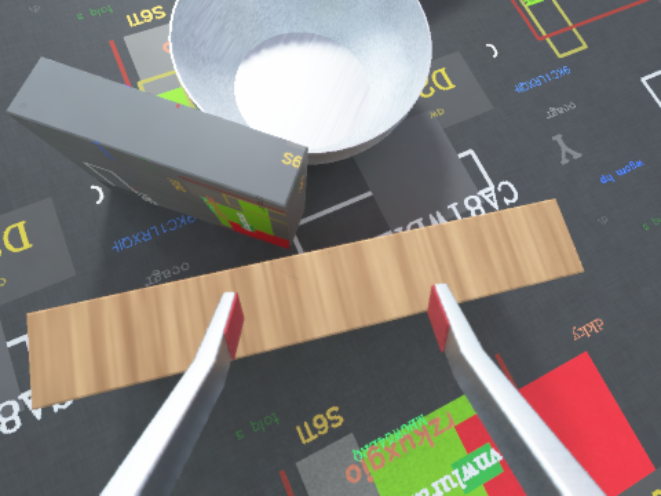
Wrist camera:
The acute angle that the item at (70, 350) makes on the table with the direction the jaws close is 11°.
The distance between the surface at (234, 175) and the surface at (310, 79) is 15cm.
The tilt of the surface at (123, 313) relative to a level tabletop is 0°.
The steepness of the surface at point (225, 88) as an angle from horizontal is 39°.
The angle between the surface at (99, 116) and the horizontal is 0°.
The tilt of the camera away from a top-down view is 14°.
